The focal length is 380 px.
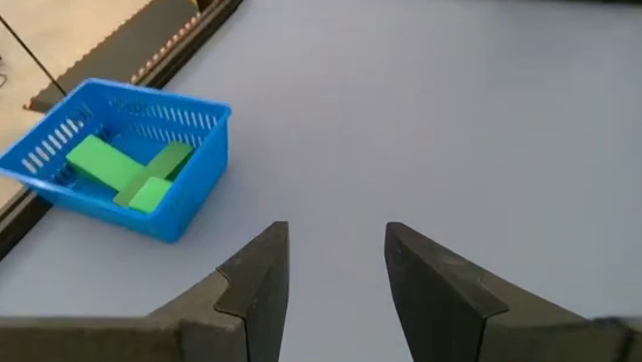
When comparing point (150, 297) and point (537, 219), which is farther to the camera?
point (537, 219)

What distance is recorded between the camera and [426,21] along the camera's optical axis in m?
0.464

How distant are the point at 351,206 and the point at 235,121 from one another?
0.151m

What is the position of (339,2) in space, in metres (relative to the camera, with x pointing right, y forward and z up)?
(0.025, 0.508, 0.237)

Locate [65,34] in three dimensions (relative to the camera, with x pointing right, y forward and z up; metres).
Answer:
(-1.558, 2.235, 0.891)

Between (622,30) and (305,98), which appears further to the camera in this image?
(622,30)

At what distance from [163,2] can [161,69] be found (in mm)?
2377

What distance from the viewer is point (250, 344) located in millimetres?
63

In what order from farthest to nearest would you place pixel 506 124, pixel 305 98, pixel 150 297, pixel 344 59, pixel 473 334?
pixel 344 59 > pixel 305 98 > pixel 506 124 > pixel 150 297 > pixel 473 334

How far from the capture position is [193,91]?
0.409 m

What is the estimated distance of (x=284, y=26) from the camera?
18.90 inches

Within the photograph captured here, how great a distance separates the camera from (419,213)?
0.295 m

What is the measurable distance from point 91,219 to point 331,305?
0.211 metres

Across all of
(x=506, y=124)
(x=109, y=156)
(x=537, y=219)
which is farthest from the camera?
(x=506, y=124)

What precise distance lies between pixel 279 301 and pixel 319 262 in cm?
19.0

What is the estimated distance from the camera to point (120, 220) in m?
0.276

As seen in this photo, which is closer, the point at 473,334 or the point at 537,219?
the point at 473,334

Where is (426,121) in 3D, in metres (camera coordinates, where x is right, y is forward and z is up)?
(0.097, 0.358, 0.055)

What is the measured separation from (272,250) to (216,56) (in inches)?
16.30

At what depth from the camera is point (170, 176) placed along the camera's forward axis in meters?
0.306

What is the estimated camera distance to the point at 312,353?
0.774 feet

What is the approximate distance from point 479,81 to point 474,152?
100 mm

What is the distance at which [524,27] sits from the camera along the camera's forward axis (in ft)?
1.460
